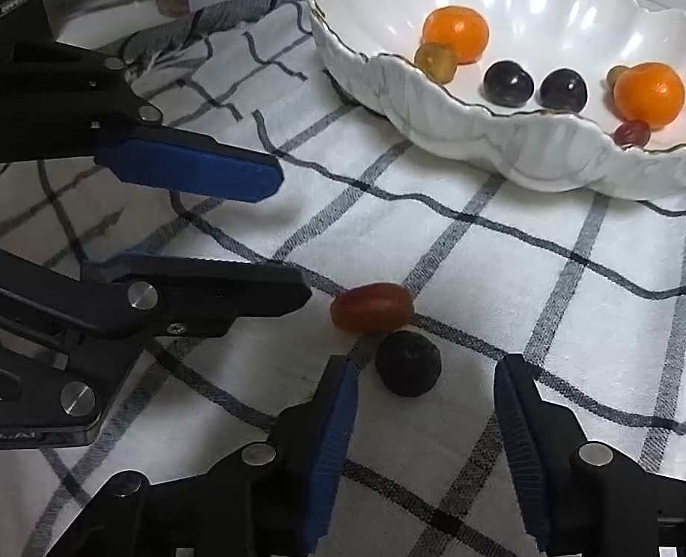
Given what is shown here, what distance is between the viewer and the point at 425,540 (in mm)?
120

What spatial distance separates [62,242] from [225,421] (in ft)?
0.440

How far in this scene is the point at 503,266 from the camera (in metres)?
0.182

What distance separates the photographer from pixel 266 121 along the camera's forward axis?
23.8 cm

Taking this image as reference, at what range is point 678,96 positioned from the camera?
203 mm

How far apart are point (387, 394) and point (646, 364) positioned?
99mm

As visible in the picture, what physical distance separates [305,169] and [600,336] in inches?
6.13

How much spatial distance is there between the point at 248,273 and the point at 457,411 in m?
0.082

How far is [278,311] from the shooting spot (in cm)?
12.8

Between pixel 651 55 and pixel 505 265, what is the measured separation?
0.783 feet

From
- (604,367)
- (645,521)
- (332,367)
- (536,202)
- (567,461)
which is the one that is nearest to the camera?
(645,521)

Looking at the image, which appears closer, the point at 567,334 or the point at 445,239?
the point at 567,334

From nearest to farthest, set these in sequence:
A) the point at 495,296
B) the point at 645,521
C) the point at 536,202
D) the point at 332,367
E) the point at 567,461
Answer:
the point at 645,521 → the point at 567,461 → the point at 332,367 → the point at 495,296 → the point at 536,202

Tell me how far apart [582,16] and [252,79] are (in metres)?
0.261

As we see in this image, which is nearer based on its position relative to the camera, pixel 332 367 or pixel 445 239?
pixel 332 367

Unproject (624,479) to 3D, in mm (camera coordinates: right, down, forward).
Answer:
(46, 36, 63)

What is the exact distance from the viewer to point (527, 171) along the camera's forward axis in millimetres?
168

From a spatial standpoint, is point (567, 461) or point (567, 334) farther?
point (567, 334)

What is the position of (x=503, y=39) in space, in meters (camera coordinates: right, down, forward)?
(0.117, -0.182, 0.301)

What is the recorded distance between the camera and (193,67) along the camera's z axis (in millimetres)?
299

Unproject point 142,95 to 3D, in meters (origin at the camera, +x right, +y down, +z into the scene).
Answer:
(-0.144, -0.121, 0.282)

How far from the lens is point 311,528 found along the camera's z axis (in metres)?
0.072

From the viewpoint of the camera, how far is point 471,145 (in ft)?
0.566
